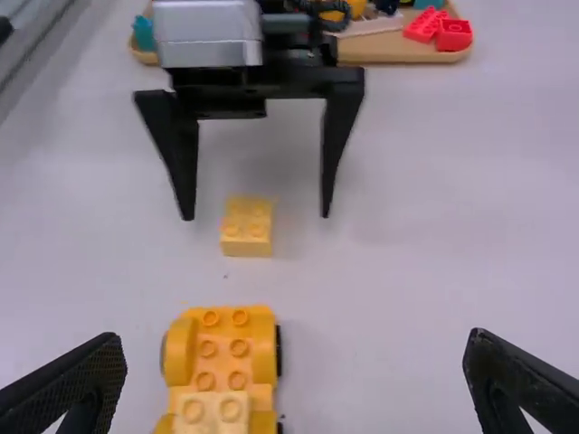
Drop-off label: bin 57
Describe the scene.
A black and grey robot gripper is open above a pale tabletop, with toy building bricks beneath and in front of it. A tray holding more colourful pieces sits in the background. Two dark gripper tips also show at the lower left and right edges of the view.

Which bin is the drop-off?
Bin 57

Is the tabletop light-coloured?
Yes, the tabletop is a pale, whitish colour.

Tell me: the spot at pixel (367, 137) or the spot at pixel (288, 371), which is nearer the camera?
the spot at pixel (288, 371)

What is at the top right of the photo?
Red toy bricks on a tray.

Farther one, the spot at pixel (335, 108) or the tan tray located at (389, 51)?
the tan tray located at (389, 51)

